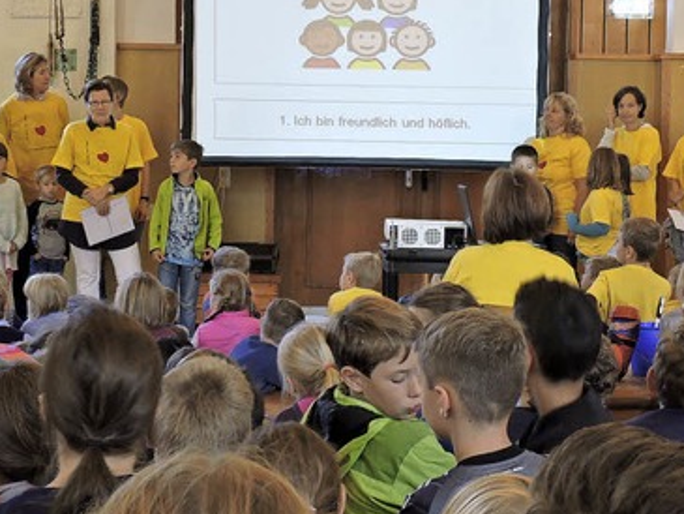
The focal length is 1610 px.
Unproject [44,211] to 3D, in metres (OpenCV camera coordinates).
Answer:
(-1.79, -0.28, 9.61)

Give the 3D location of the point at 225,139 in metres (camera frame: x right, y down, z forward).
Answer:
(-0.75, -0.75, 10.33)

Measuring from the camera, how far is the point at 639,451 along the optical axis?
3.92ft

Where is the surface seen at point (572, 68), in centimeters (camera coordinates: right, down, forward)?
(151, -123, 1059)

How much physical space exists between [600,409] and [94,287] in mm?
6441

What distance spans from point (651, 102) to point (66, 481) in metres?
8.71

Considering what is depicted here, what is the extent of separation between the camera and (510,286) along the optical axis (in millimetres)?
4837

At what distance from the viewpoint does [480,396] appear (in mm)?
2902

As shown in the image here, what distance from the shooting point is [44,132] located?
986 cm

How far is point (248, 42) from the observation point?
10324 millimetres

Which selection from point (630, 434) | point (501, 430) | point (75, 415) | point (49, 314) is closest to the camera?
point (630, 434)

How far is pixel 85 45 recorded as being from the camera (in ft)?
33.6

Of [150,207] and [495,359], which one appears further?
[150,207]

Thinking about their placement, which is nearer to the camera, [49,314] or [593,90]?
[49,314]

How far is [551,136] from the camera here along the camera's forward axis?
9.85m

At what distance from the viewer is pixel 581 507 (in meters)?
1.14

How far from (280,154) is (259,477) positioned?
30.0 feet

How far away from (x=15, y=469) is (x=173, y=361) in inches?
66.5

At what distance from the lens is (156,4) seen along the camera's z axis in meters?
10.5

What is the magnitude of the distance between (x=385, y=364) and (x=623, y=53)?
7.42 m

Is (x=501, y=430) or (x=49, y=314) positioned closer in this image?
(x=501, y=430)

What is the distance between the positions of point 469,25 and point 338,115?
103 centimetres

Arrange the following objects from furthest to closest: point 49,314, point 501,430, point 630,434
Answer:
point 49,314
point 501,430
point 630,434
